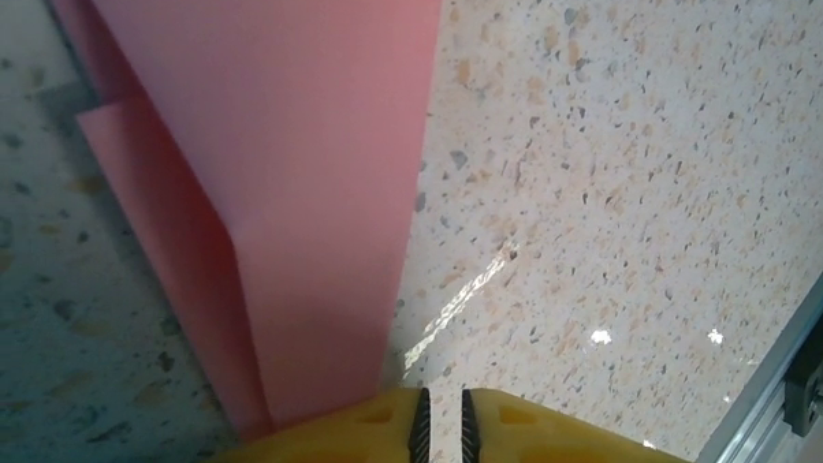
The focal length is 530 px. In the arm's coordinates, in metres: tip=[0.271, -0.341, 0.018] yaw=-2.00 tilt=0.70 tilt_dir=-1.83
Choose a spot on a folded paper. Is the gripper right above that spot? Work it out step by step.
Folded paper: pixel (275, 96)
Going straight down, the gripper lands at: (418, 392)
Error right in the picture: about -0.023 m
Error up in the picture: about 0.057 m
Picture right, in the arm's axes = (cos(yaw), sin(yaw)) = (cos(-2.00), sin(-2.00)) = (-0.416, -0.909)
Picture up, in the arm's axes = (-sin(yaw), cos(yaw)) = (0.909, -0.416)
Move = error right * picture right + error up * picture up = -0.023 * (-0.416, -0.909) + 0.057 * (0.909, -0.416) = (0.061, -0.003) m
Target = tip + move = (0.271, -0.341) + (0.061, -0.003) = (0.332, -0.344) m
Length of the move = sqrt(0.061^2 + (-0.003)^2) = 0.061 m
Lined up (within 0.02 m)? 0.061 >= 0.02, so no
